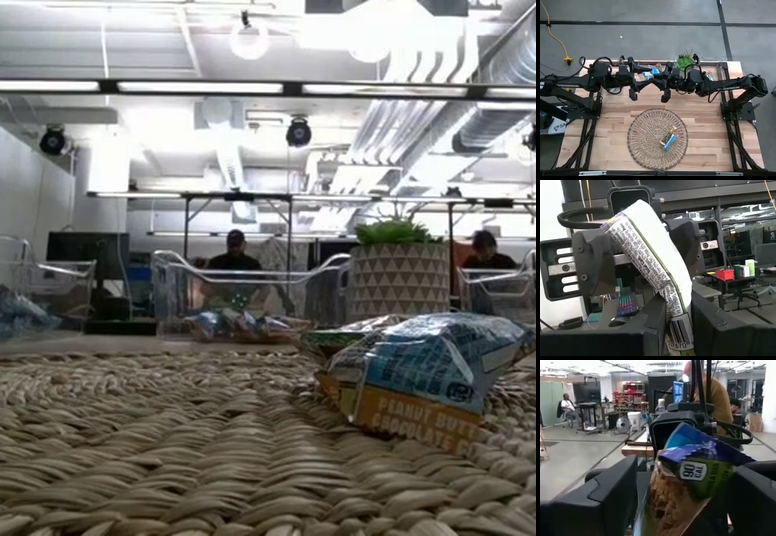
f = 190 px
> Is the granola bar at (x=690, y=471) at a distance of less than 0.08 metres from the tips of the gripper fingers? (yes/no)
Yes
